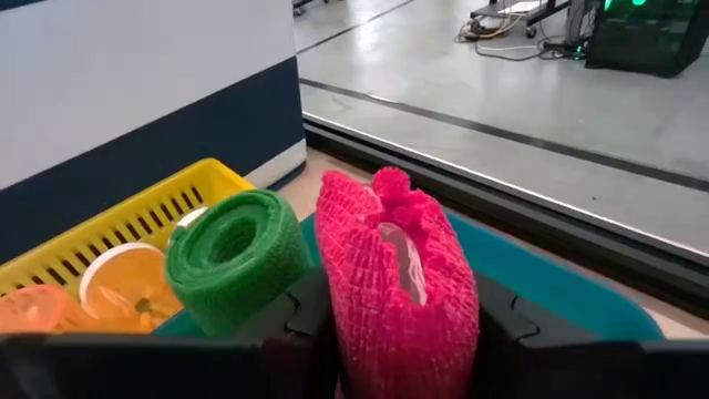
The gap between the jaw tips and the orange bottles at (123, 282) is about 155 mm.
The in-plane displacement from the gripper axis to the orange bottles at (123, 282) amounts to 132 mm left and 50 mm down.
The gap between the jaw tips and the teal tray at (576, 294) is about 69 mm.
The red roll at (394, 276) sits 42 mm from the gripper's fingertips.
